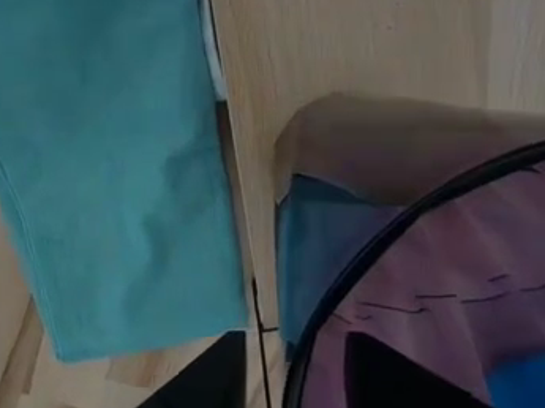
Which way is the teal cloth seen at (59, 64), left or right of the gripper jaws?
Left.
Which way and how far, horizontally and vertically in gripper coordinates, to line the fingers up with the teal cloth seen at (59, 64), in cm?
Left: 9.1 centimetres, up: 6.4 centimetres.
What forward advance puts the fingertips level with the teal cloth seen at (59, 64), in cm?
12.4 centimetres.
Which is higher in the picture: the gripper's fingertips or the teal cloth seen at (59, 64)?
The teal cloth seen at (59, 64).
